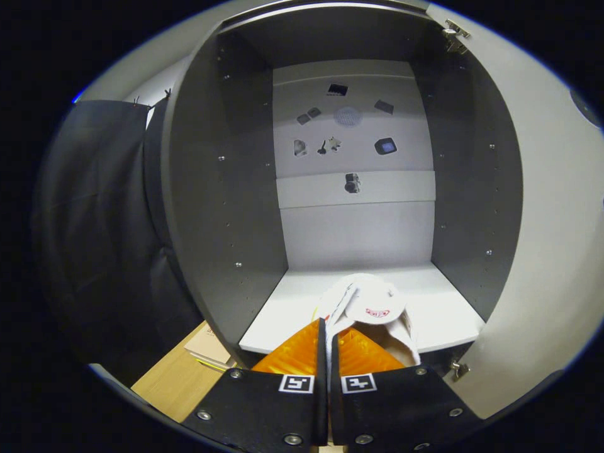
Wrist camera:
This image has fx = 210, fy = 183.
[request] Compared with the cabinet floor at (298, 302), is the spot at pixel (289, 114) closer to the camera?
A. Yes B. No
[reply] B
[request] Compared with the spot at pixel (394, 186), is the spot at pixel (419, 323) closer to the camera?
A. Yes B. No
[reply] A
[request] Compared with the spot at pixel (385, 105), is the spot at pixel (477, 245) closer to the camera?
A. No B. Yes
[reply] B
[request] In this picture, how far from the camera is the spot at pixel (220, 163)?
A. 10 inches B. 6 inches
[reply] A
